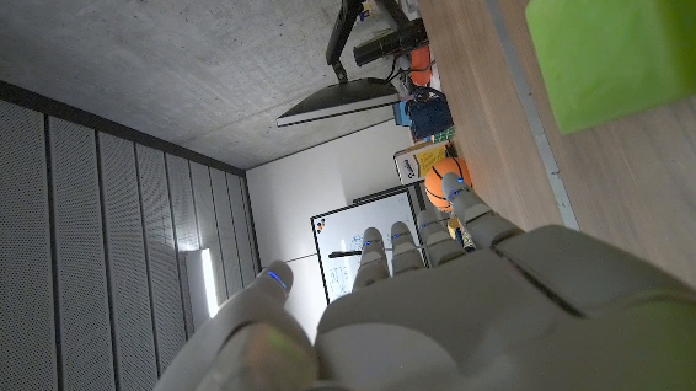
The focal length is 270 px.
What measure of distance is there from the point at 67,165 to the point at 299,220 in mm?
1500

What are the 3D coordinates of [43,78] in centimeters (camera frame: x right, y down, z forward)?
(-126.3, -44.6, 114.7)

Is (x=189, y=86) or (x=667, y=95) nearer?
(x=667, y=95)

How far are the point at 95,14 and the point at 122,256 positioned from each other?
998 millimetres

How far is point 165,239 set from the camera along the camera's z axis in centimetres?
164.0

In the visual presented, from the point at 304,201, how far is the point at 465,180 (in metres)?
1.994

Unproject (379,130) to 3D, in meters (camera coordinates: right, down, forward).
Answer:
(0.275, -0.520, 2.408)

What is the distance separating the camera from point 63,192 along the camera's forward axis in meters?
1.217

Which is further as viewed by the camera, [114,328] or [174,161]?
[174,161]

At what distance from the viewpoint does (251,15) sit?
1113 mm

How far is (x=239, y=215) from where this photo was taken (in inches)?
93.20

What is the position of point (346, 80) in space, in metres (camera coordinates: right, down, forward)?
(-0.007, -0.405, 1.056)

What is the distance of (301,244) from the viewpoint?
7.889ft

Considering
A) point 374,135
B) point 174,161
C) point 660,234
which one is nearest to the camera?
point 660,234

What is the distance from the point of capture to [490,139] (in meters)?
0.353

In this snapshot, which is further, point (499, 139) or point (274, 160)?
point (274, 160)

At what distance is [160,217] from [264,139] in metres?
0.872

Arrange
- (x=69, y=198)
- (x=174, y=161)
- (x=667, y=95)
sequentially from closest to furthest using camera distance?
(x=667, y=95) → (x=69, y=198) → (x=174, y=161)

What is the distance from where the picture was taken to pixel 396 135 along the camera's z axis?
237.6 cm

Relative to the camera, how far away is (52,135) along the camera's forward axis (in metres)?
1.232

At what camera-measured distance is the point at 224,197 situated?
7.368ft

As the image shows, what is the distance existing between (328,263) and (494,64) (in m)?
1.911

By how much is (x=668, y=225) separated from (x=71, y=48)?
5.287 feet
